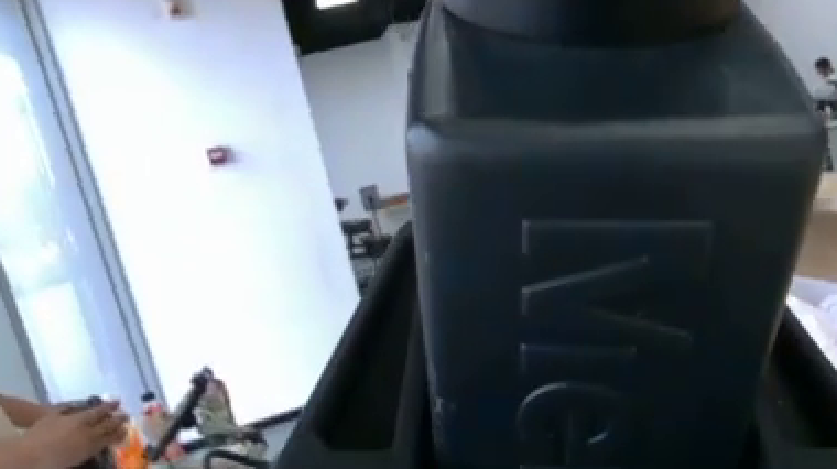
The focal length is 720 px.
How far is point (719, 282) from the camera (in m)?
0.062
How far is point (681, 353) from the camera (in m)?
0.067
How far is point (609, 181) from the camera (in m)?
0.056
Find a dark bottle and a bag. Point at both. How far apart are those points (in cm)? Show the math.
Dark bottle: at (613, 117), depth ~ 5.6 cm
Bag: at (824, 302), depth ~ 64.3 cm
Gap in the image plane ~ 27.6 cm
Depth gap = 64.3 - 5.6 = 58.7 cm
Straight-line distance = sqrt(gap in the image plane**2 + depth gap**2) = sqrt(27.6**2 + 58.7**2) = 64.9 cm
